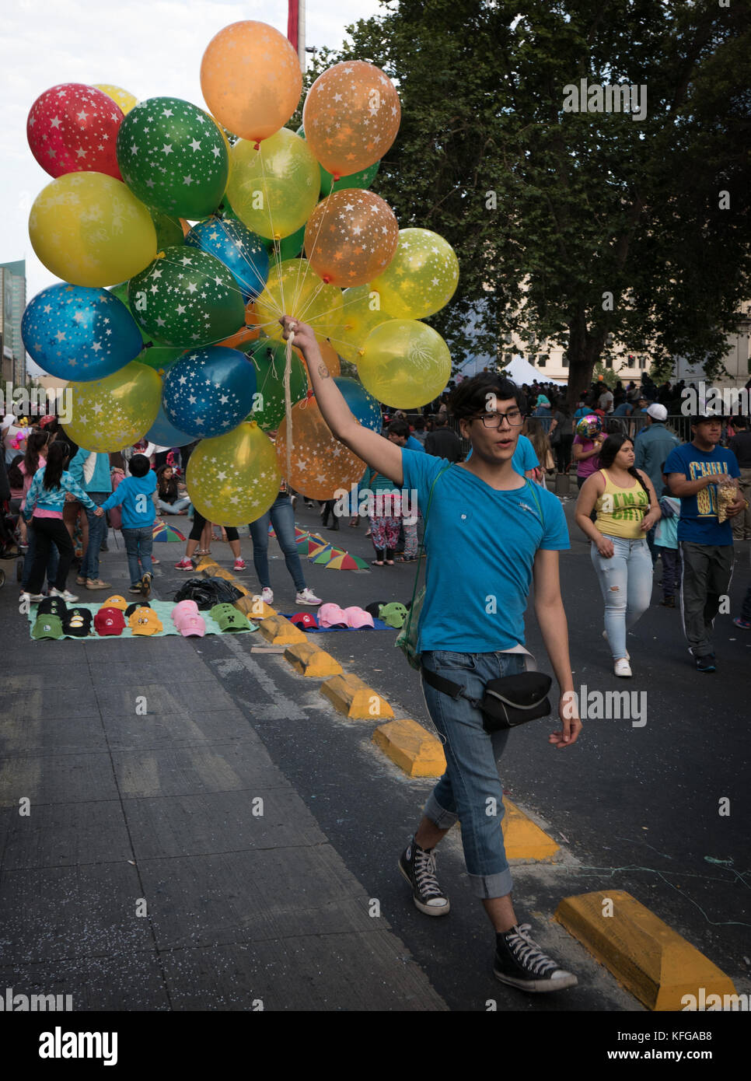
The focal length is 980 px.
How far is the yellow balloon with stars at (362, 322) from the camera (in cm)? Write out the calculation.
Edge pixels: (377, 291), (333, 347)
Real size ≈ 29.5 cm
Size in pixels = √((377 − 333)² + (347 − 291)²) = 71 px
Depth = focal length × real size / size in pixels = 980 × 29.5 / 71 = 407.2 cm
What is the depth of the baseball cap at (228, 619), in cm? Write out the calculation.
Edge pixels: (219, 603), (247, 631)
Real size ≈ 36.7 cm
Size in pixels = √((247 − 219)² + (631 − 603)²) = 40 px
Depth = focal length × real size / size in pixels = 980 × 36.7 / 40 = 899.1 cm
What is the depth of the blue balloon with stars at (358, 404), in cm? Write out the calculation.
Edge pixels: (334, 378), (381, 426)
Real size ≈ 27.9 cm
Size in pixels = √((381 − 334)² + (426 − 378)²) = 67 px
Depth = focal length × real size / size in pixels = 980 × 27.9 / 67 = 408.1 cm
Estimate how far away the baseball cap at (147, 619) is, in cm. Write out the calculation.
Edge pixels: (128, 622), (162, 623)
Real size ≈ 31.5 cm
Size in pixels = √((162 − 128)² + (623 − 622)²) = 34 px
Depth = focal length × real size / size in pixels = 980 × 31.5 / 34 = 907.9 cm
